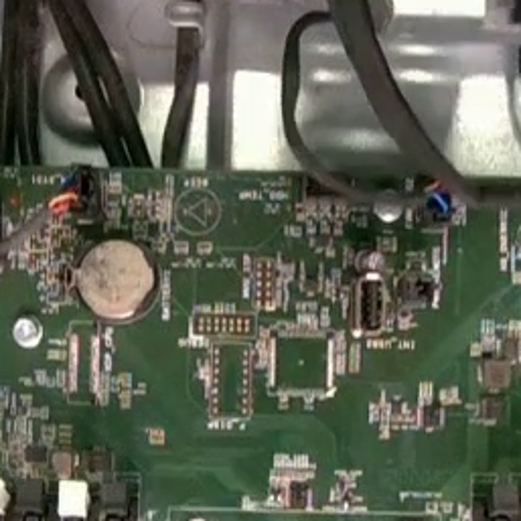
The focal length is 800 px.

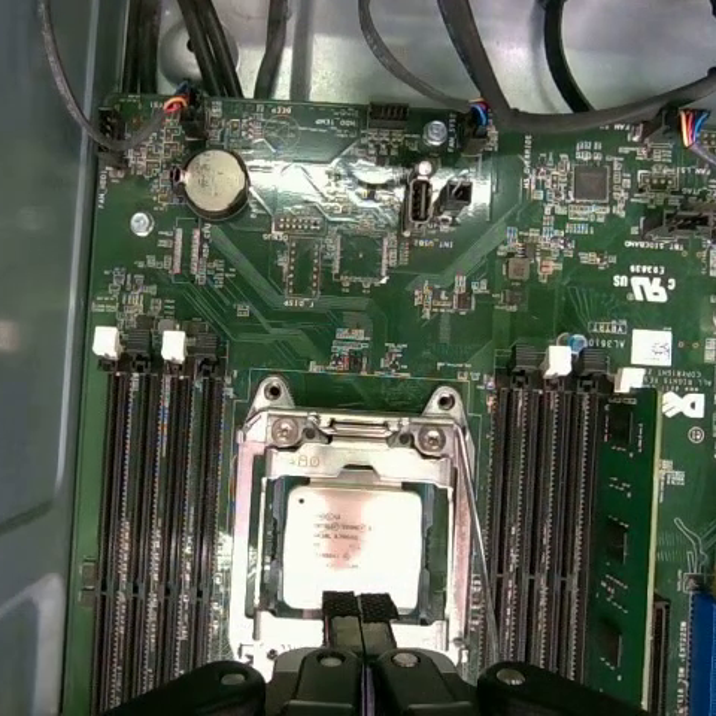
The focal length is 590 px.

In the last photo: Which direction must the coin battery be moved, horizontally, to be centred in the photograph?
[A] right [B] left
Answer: [A] right
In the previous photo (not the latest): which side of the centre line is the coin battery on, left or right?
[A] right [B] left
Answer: [B] left
